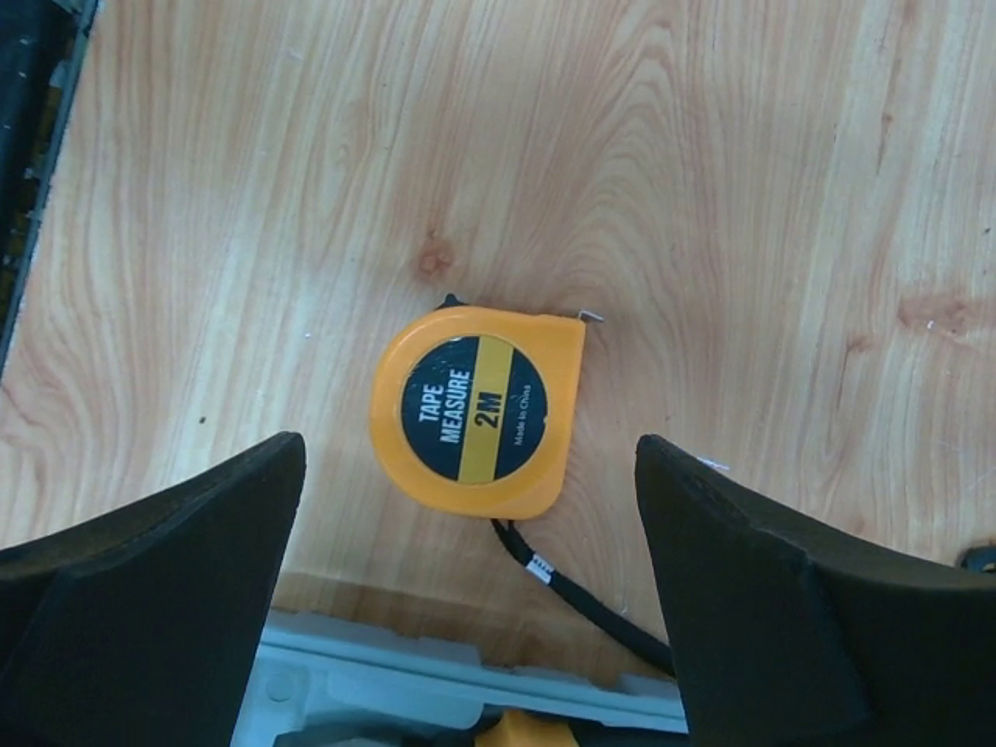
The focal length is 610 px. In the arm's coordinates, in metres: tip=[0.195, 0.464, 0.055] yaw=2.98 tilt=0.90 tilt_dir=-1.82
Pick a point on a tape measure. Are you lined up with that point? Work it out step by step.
Tape measure: at (475, 408)
Going straight down, the gripper lands at: (463, 442)
Gap right in the picture ≈ 0.003 m
Gap up in the picture ≈ 0.010 m
Picture right, in the arm's axes = (cos(yaw), sin(yaw)) = (cos(2.98), sin(2.98)) = (-0.987, 0.161)
Picture up, in the arm's axes = (-sin(yaw), cos(yaw)) = (-0.161, -0.987)
Move = gap right × picture right + gap up × picture up = 0.003 × (-0.987, 0.161) + 0.010 × (-0.161, -0.987) = (-0.005, -0.009) m
Target = tip + move = (0.195, 0.464) + (-0.005, -0.009) = (0.190, 0.455) m
Length of the move = √((-0.005)² + (-0.009)²) = 0.010 m
Lined up (within 0.02 m)? 0.010 < 0.02, so yes
